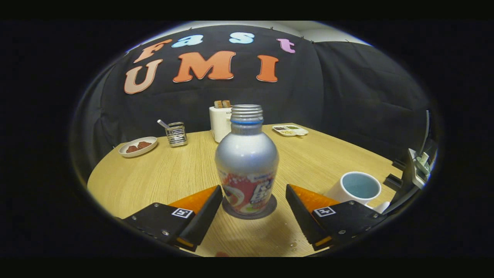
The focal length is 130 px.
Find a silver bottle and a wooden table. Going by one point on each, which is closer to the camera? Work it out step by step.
Silver bottle: at (247, 162), depth ~ 10.3 cm
Wooden table: at (162, 173), depth ~ 23.9 cm
Compare the depths: 10.3 < 23.9
Closer to the camera: silver bottle
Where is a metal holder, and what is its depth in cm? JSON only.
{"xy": [176, 134], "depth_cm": 37.2}
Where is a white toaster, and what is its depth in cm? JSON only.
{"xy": [220, 122], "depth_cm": 40.6}
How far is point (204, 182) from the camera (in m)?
0.225
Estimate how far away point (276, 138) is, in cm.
45.2
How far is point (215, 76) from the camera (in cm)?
52.6
